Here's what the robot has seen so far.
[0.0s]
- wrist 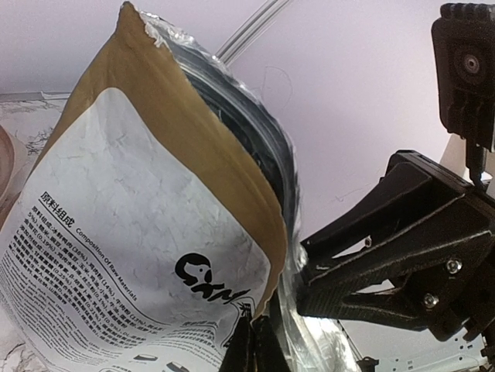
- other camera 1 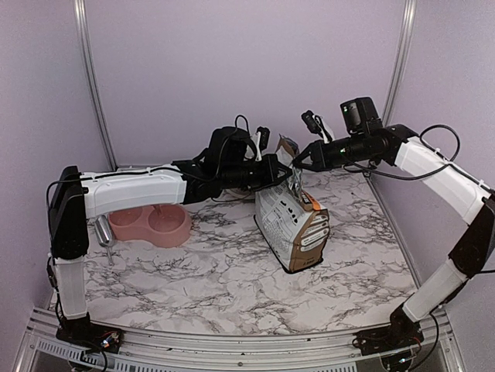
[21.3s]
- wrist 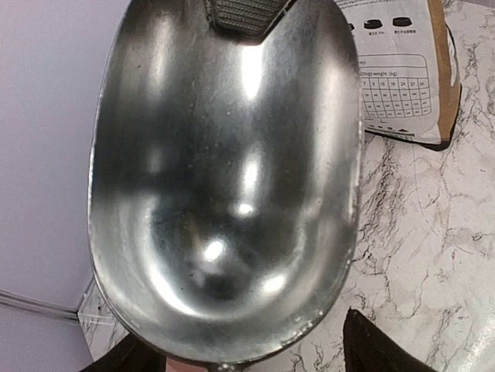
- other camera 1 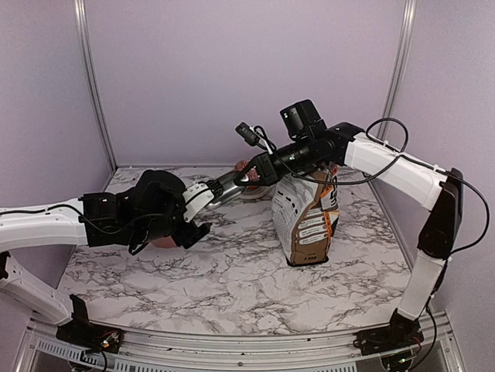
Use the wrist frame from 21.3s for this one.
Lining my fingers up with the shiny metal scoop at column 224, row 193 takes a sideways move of 1.0cm left.
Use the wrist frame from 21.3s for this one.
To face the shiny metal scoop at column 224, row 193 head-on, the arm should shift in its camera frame up.
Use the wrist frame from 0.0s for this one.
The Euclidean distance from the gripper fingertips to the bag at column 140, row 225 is 5.8cm.
